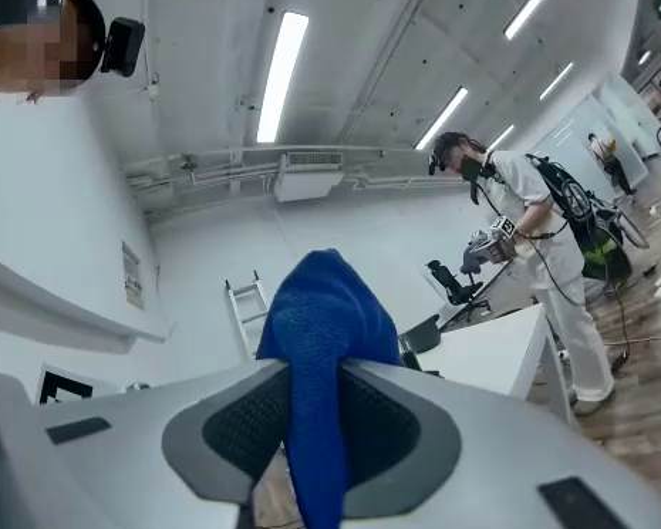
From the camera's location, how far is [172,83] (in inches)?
53.19

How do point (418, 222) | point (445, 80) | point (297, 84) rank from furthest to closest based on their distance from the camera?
point (418, 222), point (445, 80), point (297, 84)

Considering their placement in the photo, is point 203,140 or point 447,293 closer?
point 203,140

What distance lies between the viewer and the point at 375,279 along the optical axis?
3.486m

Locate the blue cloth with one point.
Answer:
[316,326]

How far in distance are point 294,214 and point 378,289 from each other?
5.939 feet

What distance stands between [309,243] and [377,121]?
2.479m

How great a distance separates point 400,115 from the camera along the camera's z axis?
11.172 feet

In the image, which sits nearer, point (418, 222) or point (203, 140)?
point (203, 140)

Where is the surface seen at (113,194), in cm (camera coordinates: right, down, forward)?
(-187.9, -60.9, 129.2)

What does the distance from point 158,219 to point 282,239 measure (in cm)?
184.2

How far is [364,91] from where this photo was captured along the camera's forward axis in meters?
2.462

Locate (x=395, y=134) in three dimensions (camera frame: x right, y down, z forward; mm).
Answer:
(1338, -2566, 3840)

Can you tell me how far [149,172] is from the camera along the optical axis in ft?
6.001

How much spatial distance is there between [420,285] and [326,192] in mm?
2314

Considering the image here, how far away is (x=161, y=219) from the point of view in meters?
2.493

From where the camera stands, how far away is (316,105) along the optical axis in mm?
2485

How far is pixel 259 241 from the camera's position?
9.679 ft
